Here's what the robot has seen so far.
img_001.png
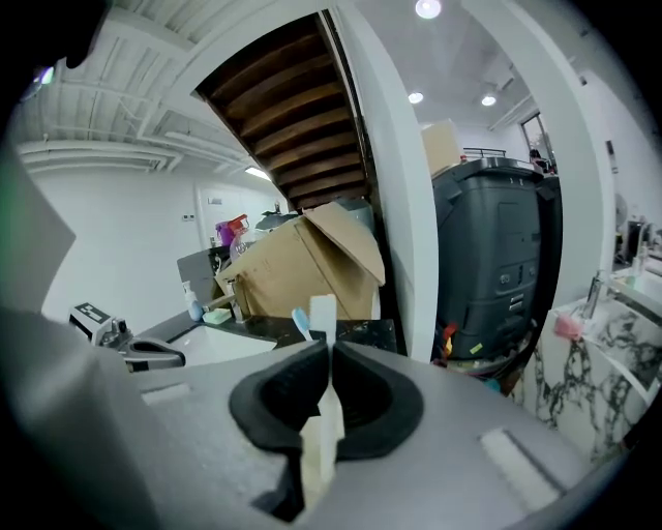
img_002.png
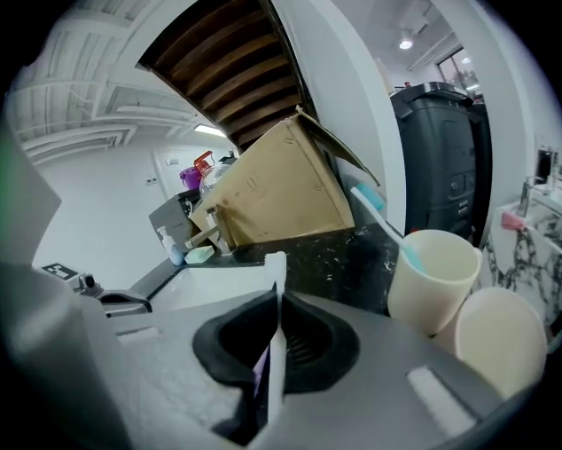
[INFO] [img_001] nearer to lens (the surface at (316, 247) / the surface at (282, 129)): The surface at (316, 247)
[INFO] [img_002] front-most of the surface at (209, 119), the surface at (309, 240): The surface at (309, 240)
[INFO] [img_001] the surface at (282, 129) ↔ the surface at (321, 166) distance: 64cm
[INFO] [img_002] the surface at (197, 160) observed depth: 51cm
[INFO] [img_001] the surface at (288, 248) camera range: 38cm
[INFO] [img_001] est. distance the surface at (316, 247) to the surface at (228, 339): 41cm
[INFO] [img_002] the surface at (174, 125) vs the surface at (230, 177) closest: The surface at (230, 177)
